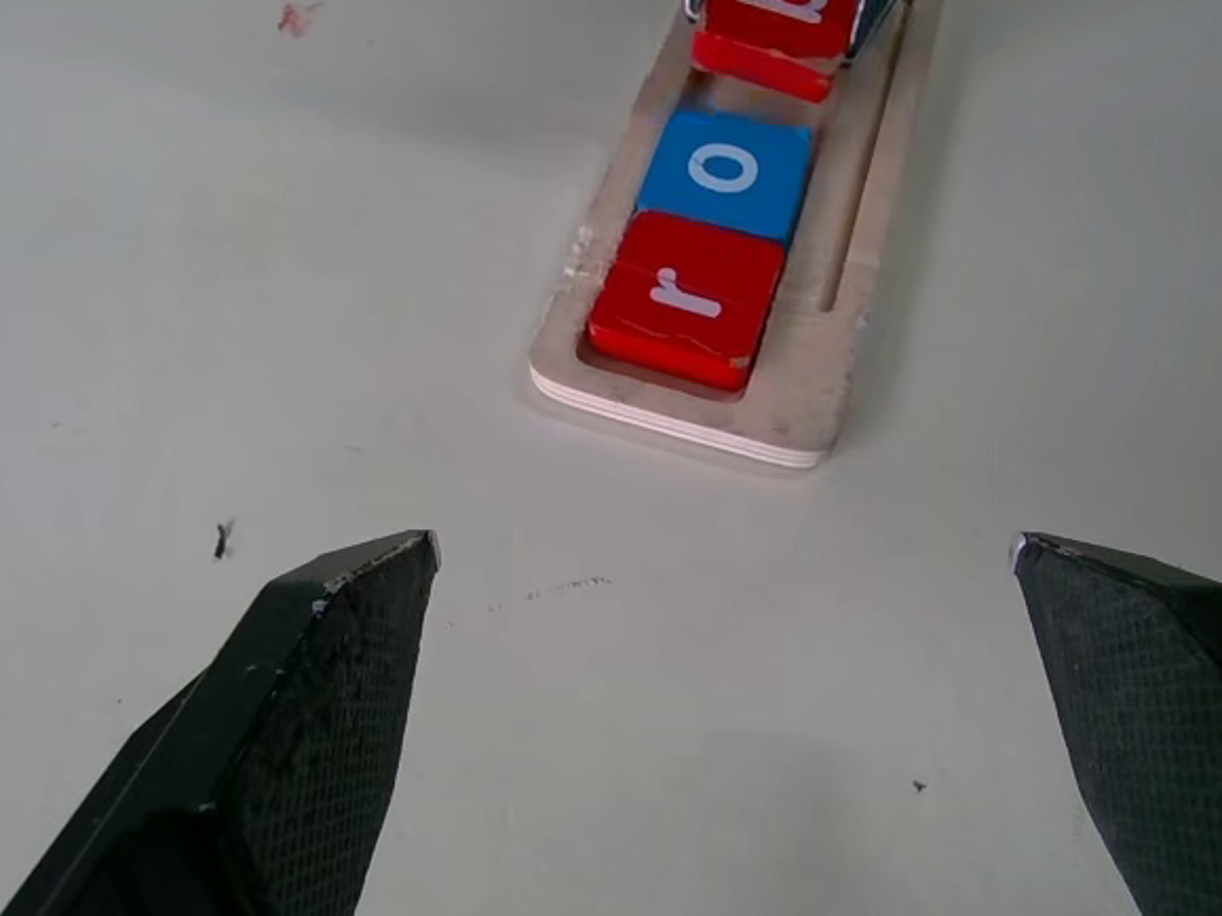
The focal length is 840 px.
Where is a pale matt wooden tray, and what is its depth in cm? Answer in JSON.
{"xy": [786, 416], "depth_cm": 15.2}
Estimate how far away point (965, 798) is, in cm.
12.9
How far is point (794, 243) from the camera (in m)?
0.167
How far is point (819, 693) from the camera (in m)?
0.137
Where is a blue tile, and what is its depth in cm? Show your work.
Location: (724, 169)
Opposite edges: (657, 151), (802, 189)
Size in the image = √((802 - 657)² + (189 - 151)²) = 150 px
Actual size ≈ 3.1 cm
Depth = focal length · actual size / size in the image = 840 · 3.1 / 150 = 17.4 cm
